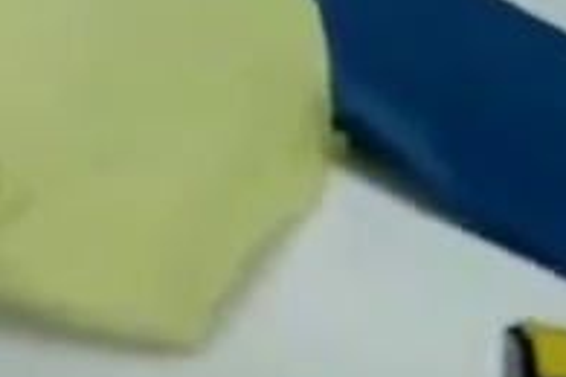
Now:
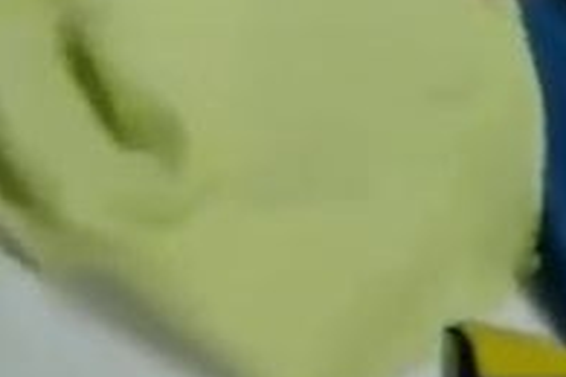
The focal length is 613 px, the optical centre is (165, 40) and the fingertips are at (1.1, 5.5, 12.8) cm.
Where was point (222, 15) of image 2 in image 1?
[13, 56]
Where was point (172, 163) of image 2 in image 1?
out of view
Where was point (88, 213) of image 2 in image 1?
out of view
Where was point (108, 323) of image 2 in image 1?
out of view
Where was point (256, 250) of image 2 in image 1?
[75, 227]
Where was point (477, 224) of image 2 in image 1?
[281, 129]
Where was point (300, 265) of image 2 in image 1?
[118, 224]
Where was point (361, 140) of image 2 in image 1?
[152, 105]
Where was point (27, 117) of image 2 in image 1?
out of view
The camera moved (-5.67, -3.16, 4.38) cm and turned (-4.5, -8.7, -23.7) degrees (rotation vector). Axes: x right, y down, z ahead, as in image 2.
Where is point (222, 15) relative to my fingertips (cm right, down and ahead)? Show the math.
Match in image 1: (13, 56)
Lens distortion: small
With the camera's turn undone = (13, 56) rotated by (4.5, 8.7, 23.7) degrees = (122, -33)
Shift in x = 122 − 222 = -100 px
Pixels from centre = 122 − 165 = -43 px
Depth = (focal length × move right − pixels from centre × move ahead) ÷ shift = (613 × (-5.67) − (-43) × 4.38) ÷ (-100) = (-3475.71 − (-188.34)) ÷ (-100) = -3287.37 ÷ (-100) = 32.9 cm
Right of the camera = (x − centre x) × depth ÷ focal length = (222 − 165) × 32.9 ÷ 613 = 3.1 cm
Down from the camera = (y − centre y) × depth ÷ focal length = (15 − 40) × 32.9 ÷ 613 = -1.3 cm
Offset = (right, down, depth) − fingertips = (3.1, -1.3, 32.9) − (1.1, 5.5, 12.8) = (2.0, -6.8, 20.1) cm
Between the fingers? no
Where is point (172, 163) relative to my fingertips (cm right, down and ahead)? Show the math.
Match in image 1: out of view, so can't triangulate
Depth by eye ≈ 23.1 cm
Right of the camera = (x − centre x) × depth ÷ focal length = (172 − 165) × 23.1 ÷ 613 = 0.3 cm
Down from the camera = (y − centre y) × depth ÷ focal length = (163 − 40) × 23.1 ÷ 613 = 4.6 cm
Offset = (right, down, depth) − fingertips = (0.3, 4.6, 23.1) − (1.1, 5.5, 12.8) = (-0.8, -0.9, 10.3) cm
Between the fingers? no
